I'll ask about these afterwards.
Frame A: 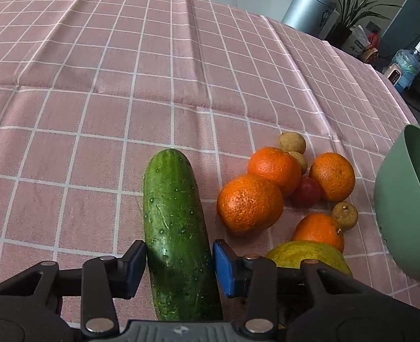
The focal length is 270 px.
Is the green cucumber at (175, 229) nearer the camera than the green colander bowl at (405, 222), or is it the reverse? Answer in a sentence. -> Measured from the camera, the closer of the green cucumber at (175, 229) and the green colander bowl at (405, 222) is the green cucumber.
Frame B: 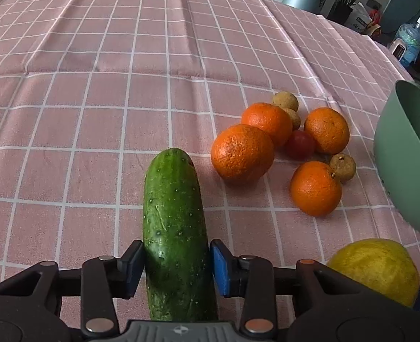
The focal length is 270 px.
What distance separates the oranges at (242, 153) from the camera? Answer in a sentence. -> The picture puts the oranges at (242, 153) at a depth of 7.1 in.
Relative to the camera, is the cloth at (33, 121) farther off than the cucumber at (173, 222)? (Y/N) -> Y
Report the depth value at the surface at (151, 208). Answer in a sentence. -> The distance between the lens and the surface at (151, 208) is 5.8 in.
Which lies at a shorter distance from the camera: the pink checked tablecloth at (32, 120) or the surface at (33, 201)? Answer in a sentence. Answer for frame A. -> Of the pink checked tablecloth at (32, 120) and the surface at (33, 201), the lower depth value goes to the surface at (33, 201).
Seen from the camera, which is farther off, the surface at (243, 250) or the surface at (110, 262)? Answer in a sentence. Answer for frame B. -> Measured from the camera, the farther of the surface at (243, 250) and the surface at (110, 262) is the surface at (243, 250).
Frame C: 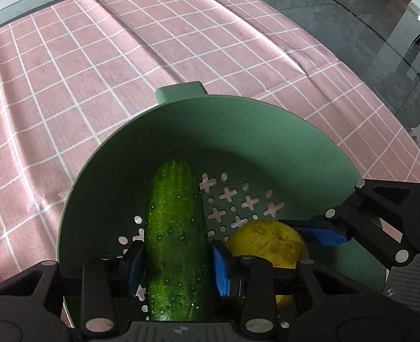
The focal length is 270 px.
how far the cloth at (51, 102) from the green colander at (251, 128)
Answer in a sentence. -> Going straight from the cloth at (51, 102) to the green colander at (251, 128) covers 8.2 in.
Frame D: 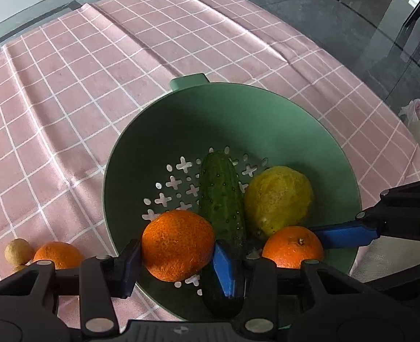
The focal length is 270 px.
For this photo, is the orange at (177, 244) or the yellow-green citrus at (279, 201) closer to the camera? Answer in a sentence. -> Between the orange at (177, 244) and the yellow-green citrus at (279, 201), the one closer to the camera is the orange.
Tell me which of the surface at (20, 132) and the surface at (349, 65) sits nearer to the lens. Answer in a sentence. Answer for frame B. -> Between the surface at (20, 132) and the surface at (349, 65), the one closer to the camera is the surface at (20, 132).
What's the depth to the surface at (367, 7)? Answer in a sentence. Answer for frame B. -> Measured from the camera, the surface at (367, 7) is 70.5 in away.
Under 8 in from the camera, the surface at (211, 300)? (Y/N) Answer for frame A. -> Y
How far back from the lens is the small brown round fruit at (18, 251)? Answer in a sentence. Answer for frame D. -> The z-distance from the camera to the small brown round fruit at (18, 251) is 7.5 in.
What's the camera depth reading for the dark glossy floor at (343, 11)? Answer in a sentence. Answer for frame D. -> The dark glossy floor at (343, 11) appears at a camera distance of 59.0 in.
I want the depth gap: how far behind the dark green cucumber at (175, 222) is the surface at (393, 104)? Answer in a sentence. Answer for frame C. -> Seen from the camera, the surface at (393, 104) lies further off than the dark green cucumber at (175, 222) by about 38.4 in.
